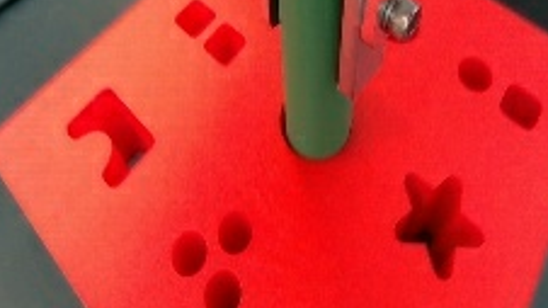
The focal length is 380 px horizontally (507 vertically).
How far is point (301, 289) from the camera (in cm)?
15.1
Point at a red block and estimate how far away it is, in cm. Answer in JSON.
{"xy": [221, 265], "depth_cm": 15.6}
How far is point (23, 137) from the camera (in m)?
0.183
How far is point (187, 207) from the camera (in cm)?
16.6
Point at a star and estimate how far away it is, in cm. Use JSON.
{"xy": [435, 219], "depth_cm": 18.8}
